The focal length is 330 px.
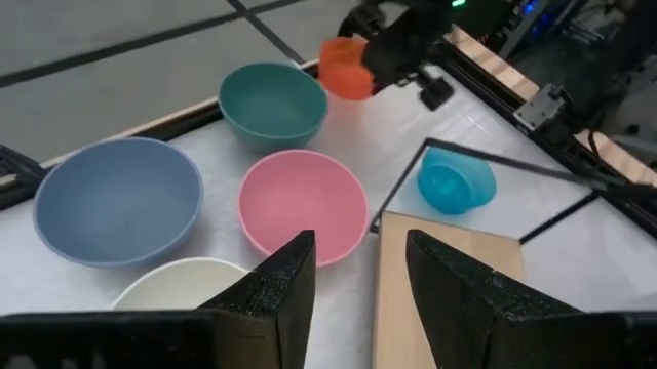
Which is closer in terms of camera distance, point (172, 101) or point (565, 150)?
point (565, 150)

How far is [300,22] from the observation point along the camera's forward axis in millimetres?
2501

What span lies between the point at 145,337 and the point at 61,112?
214.8 centimetres

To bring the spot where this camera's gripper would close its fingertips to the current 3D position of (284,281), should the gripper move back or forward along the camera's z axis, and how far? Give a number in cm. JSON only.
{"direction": "back", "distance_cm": 4.0}

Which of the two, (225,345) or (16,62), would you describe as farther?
(16,62)

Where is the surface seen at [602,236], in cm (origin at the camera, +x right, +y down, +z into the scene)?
(46.6, 8.3, 56.6)

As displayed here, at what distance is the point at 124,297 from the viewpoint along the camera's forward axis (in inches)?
12.30

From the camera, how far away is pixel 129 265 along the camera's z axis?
0.330 metres

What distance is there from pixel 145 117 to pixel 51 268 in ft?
5.266

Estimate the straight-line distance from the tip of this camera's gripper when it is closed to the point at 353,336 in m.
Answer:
0.317

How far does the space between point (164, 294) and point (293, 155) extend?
8.42 inches

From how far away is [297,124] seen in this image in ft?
1.719

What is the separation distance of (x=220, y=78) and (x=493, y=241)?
1932 mm

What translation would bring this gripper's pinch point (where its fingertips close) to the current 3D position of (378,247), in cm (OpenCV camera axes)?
(4.9, 5.7, 31.3)

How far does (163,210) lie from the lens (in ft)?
1.344

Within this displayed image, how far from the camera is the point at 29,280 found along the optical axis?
1.135ft

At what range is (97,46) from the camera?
6.399 feet

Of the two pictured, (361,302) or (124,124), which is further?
(124,124)

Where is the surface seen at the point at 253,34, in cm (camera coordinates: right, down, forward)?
(-54.6, -106.8, 229.6)

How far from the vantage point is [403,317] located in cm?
36.8

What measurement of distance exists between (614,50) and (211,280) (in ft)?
2.151

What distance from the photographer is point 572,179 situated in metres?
0.338

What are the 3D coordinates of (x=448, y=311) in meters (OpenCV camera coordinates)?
(0.027, 0.028, 0.076)

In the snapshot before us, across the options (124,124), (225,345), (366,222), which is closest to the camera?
(225,345)

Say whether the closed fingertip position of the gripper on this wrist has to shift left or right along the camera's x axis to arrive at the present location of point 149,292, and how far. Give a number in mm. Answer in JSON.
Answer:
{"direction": "left", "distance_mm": 191}

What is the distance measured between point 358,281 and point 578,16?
9.752ft

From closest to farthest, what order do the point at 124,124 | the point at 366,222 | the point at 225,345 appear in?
the point at 225,345
the point at 366,222
the point at 124,124
